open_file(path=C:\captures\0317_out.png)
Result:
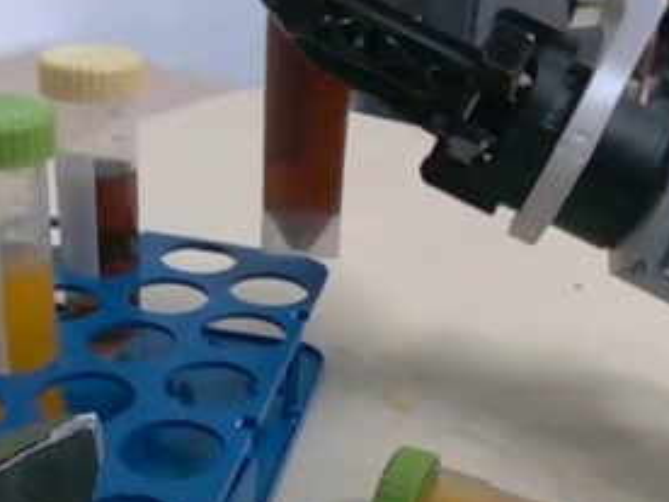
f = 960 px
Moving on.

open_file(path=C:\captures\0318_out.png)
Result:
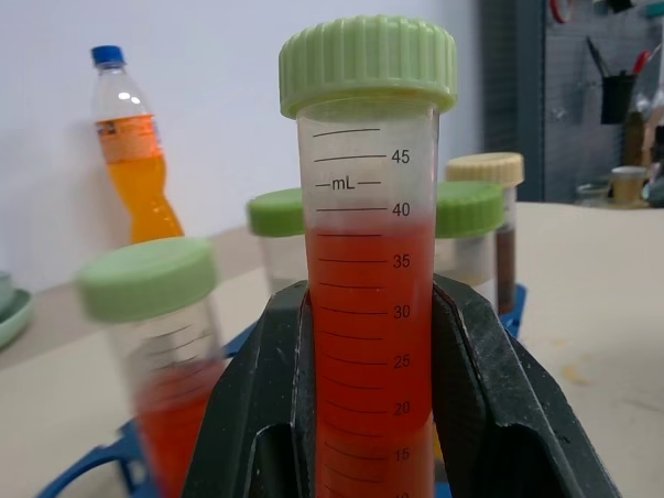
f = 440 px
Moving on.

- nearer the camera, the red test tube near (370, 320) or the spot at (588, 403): the red test tube near (370, 320)
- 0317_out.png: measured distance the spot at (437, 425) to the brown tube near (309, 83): 128 mm
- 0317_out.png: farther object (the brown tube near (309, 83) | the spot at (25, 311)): the brown tube near (309, 83)
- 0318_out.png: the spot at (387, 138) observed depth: 76 mm
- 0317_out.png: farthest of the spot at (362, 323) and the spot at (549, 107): the spot at (362, 323)
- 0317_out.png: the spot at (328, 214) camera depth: 350 mm
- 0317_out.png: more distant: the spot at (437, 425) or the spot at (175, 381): the spot at (437, 425)
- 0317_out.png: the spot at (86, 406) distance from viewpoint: 280 mm
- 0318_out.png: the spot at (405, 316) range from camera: 82 mm
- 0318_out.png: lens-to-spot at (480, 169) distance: 188 mm
